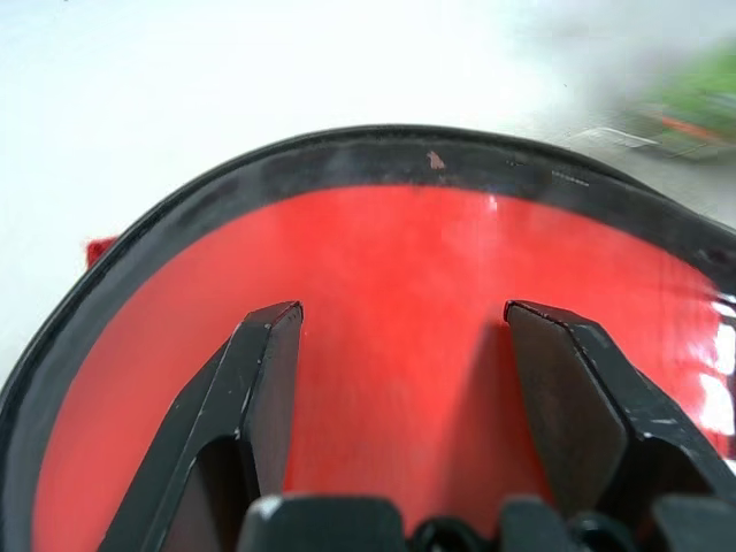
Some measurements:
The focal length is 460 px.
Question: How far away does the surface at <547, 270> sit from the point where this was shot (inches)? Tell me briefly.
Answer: The camera depth at the surface at <547, 270> is 4.7 inches.

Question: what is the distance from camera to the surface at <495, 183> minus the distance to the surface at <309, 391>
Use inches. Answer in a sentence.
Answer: The depth gap between the surface at <309, 391> and the farther surface at <495, 183> is 1.4 inches.

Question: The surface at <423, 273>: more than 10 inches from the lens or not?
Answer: No

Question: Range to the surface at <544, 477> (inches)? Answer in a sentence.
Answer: From where the picture was taken, the surface at <544, 477> is about 3.4 inches away.

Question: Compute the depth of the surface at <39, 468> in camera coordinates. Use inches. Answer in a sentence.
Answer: The surface at <39, 468> appears at a camera distance of 3.7 inches.

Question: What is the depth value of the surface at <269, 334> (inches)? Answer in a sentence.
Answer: From the lens, the surface at <269, 334> is about 3.1 inches away.

